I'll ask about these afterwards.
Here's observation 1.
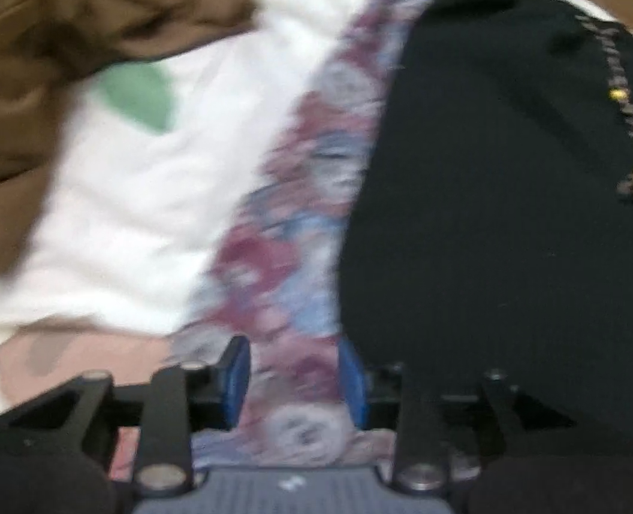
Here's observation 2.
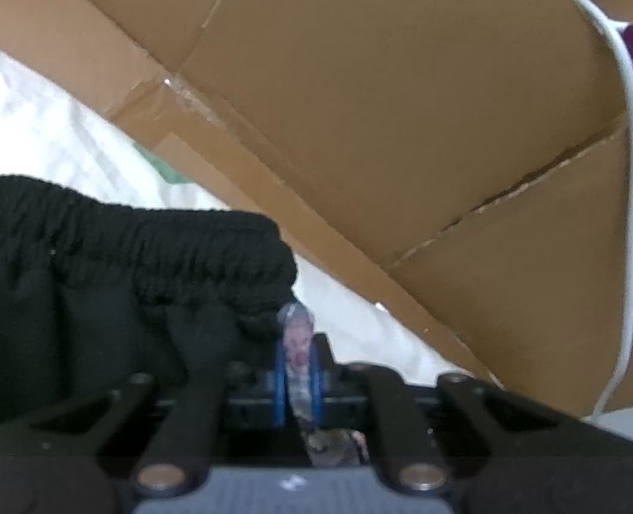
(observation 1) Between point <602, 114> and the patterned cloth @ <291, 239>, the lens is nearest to the patterned cloth @ <291, 239>.
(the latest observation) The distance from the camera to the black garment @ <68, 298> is 6.4 inches.
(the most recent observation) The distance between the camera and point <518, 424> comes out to 3.2 inches.
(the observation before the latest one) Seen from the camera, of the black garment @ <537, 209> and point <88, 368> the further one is the black garment @ <537, 209>.
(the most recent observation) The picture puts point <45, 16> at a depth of 9.6 inches.
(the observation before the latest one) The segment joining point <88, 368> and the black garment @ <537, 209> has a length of 10.8 inches.
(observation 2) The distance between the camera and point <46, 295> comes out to 6.0 inches.
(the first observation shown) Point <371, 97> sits 10.3 inches from the camera.
